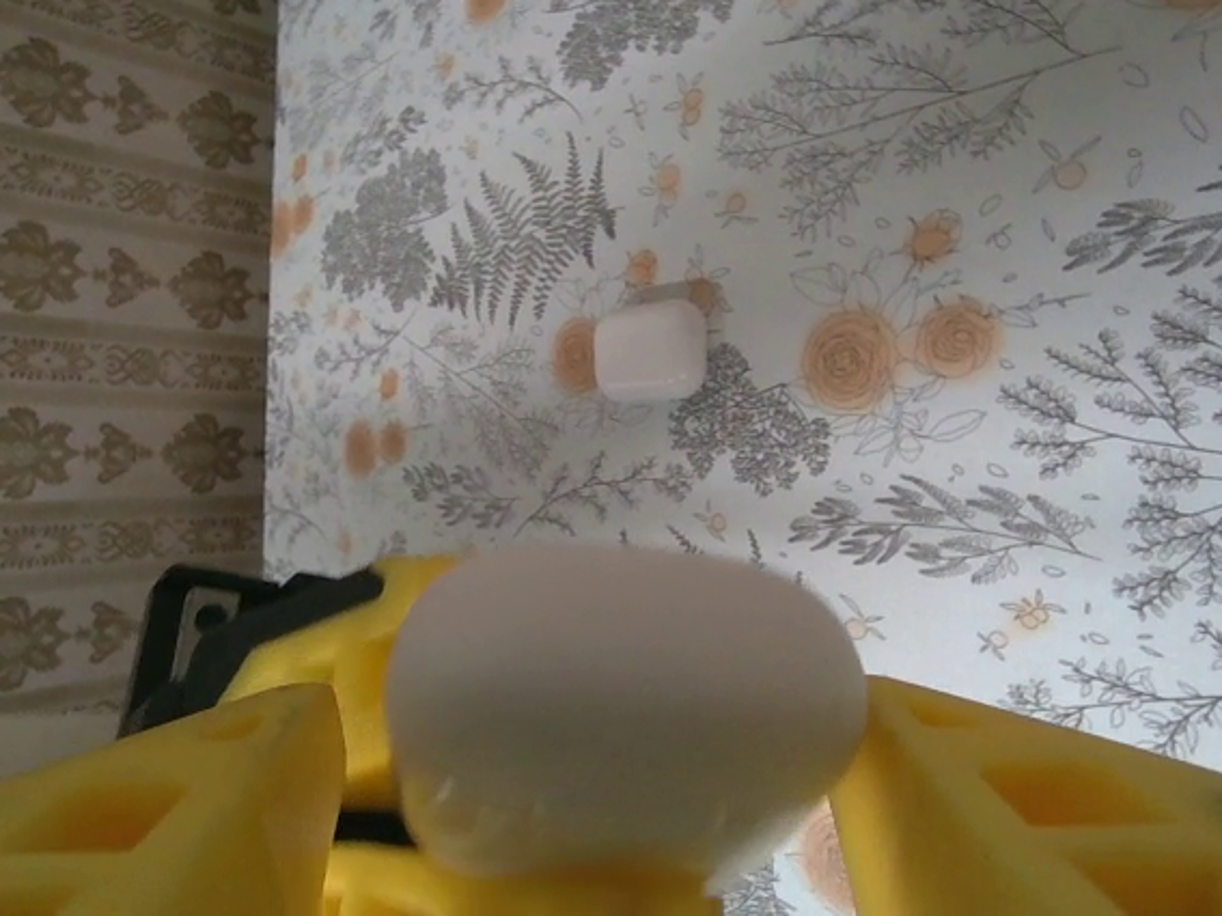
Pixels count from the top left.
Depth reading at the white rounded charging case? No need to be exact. It's roughly 8 cm from the lens.
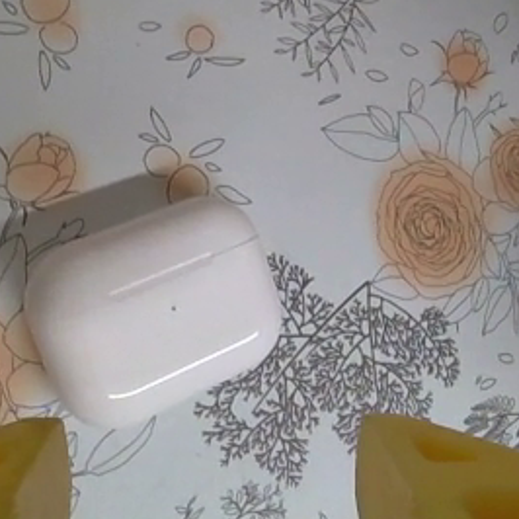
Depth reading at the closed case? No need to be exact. It's roughly 17 cm from the lens.
